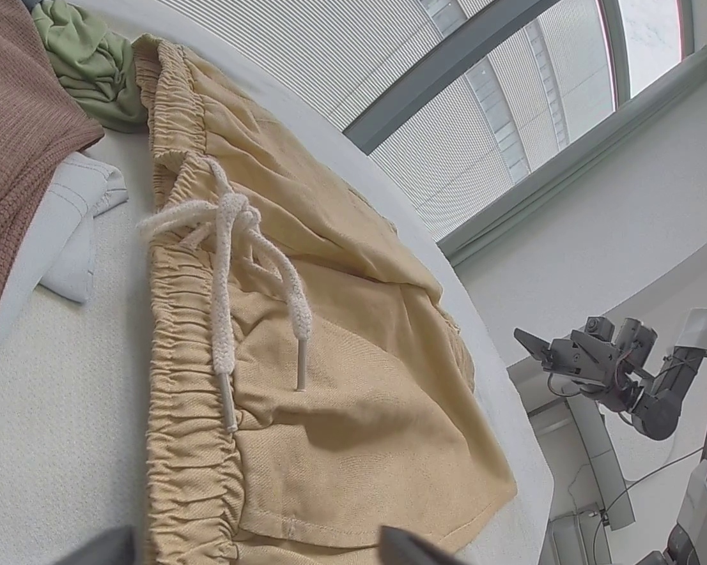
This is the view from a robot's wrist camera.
Operator: Depth reading at the spot at pixel (398, 203), in inches?
Robot: Around 44.0 inches.
Operator: Quick one: depth of the spot at pixel (49, 92), in inches?
Robot: Around 4.2 inches.
Operator: how far away is the spot at pixel (71, 397) from the camera in this shot
[inches]
Robot: Around 2.7 inches.
Operator: Depth-wise, which is further back, the spot at pixel (40, 234) or the spot at pixel (139, 279)?
Robot: The spot at pixel (139, 279).
Operator: In this picture, how far from the camera is the spot at pixel (45, 105), in inches?
Robot: Around 4.0 inches.
Operator: Camera distance of the spot at pixel (252, 447), in inches?
Robot: Around 3.7 inches.
Operator: What distance separates the spot at pixel (398, 203) from the spot at pixel (139, 279), in inches?
Robot: Around 41.6 inches.
